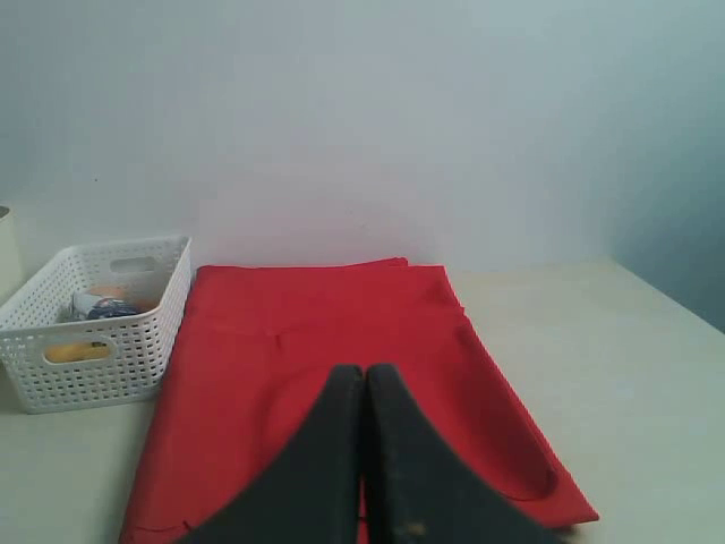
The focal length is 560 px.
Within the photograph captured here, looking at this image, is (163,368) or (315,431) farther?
(163,368)

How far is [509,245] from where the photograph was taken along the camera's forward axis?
72.1cm

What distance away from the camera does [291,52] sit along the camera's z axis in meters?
0.60

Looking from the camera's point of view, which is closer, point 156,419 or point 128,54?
point 156,419

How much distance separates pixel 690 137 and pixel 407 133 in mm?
352

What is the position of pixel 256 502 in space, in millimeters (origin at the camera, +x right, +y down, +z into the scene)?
(-13, 31, 69)

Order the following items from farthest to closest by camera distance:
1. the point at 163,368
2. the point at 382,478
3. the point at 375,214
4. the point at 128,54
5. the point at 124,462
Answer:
the point at 375,214
the point at 128,54
the point at 163,368
the point at 124,462
the point at 382,478

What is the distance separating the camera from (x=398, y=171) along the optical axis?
66.6 cm

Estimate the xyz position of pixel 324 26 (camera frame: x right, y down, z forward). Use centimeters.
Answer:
(-3.8, -23.6, 59.3)

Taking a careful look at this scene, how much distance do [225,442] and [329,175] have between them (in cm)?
33.5

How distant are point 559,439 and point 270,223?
0.40 m

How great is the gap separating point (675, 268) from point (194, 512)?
68.1 cm

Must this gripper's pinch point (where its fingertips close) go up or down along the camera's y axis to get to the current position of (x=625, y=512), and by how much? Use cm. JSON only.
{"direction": "down", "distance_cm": 14.2}

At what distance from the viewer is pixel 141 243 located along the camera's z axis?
660 mm

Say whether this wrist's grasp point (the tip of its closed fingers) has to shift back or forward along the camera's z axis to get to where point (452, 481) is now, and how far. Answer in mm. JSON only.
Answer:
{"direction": "back", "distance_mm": 45}

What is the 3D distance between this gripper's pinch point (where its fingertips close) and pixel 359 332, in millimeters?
457

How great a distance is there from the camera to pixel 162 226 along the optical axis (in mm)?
660

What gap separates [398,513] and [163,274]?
2.145 feet

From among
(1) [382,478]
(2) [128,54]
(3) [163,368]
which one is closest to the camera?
(1) [382,478]

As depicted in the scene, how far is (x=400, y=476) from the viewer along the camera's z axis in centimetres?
7.5

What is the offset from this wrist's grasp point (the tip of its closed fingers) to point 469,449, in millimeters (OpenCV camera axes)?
(80, 115, 298)

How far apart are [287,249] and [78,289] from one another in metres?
0.24

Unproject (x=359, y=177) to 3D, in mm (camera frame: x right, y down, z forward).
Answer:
(-1, -86, 663)

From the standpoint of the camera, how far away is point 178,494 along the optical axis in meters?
0.38

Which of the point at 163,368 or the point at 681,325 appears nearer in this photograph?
the point at 163,368

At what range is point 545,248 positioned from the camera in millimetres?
730

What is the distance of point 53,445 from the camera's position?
1.502 ft
